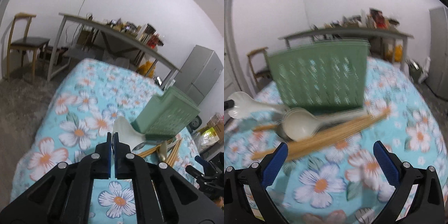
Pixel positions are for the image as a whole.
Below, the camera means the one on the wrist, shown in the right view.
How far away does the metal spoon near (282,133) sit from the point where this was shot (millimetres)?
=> 162mm
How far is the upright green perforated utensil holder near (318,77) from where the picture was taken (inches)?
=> 7.4in
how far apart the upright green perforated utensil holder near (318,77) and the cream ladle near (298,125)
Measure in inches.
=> 3.8in
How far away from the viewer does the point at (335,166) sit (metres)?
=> 0.137m
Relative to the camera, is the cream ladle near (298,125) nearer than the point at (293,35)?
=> yes
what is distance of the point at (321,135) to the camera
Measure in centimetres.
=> 17.2cm
